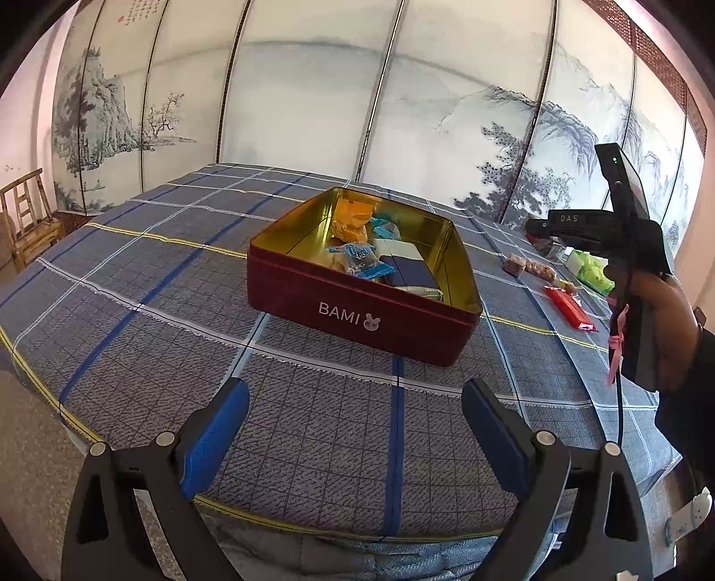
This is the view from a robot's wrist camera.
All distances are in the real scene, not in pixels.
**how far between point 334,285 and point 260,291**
~2.4in

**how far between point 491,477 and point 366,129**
~33.9in

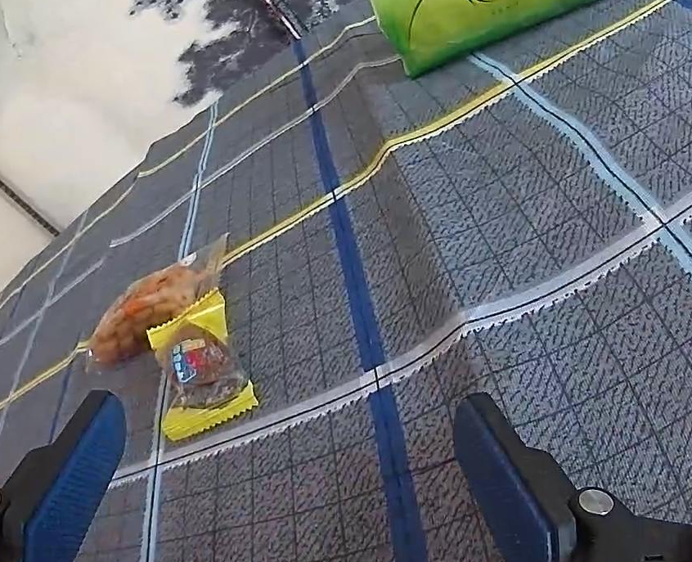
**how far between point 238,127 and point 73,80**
~14.2in

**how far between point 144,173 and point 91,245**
~3.5in

